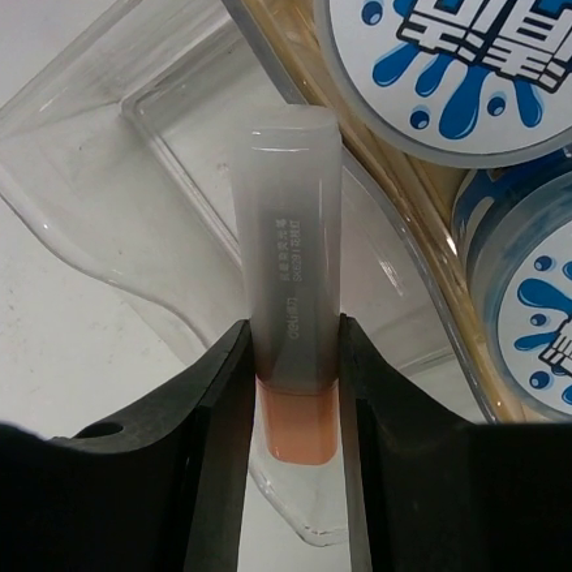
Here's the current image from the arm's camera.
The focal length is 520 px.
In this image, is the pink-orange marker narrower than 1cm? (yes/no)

No.

